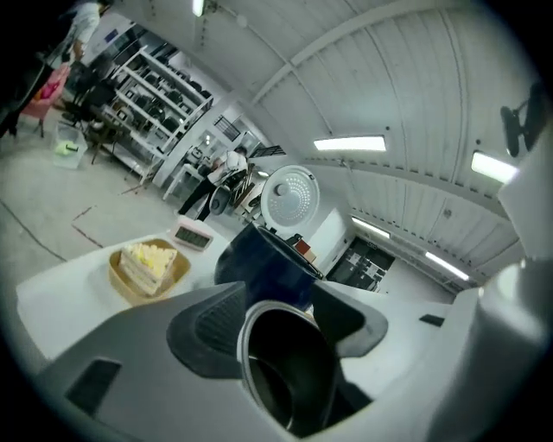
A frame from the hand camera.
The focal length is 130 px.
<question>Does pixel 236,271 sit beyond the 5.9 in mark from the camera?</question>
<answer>yes</answer>
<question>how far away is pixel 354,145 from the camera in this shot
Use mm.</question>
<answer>1483 mm</answer>
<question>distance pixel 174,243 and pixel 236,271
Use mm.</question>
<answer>242 mm</answer>
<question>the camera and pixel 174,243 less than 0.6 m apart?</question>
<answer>yes</answer>
